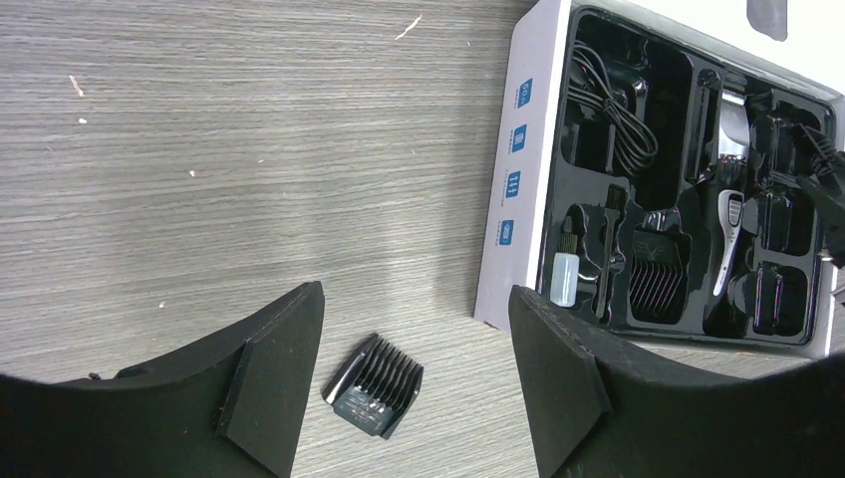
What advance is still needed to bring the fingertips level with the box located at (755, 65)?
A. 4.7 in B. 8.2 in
B
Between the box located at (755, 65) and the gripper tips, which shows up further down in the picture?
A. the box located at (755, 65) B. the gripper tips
B
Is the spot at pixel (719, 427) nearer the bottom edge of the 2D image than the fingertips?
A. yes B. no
A
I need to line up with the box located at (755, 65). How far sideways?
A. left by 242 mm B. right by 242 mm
B
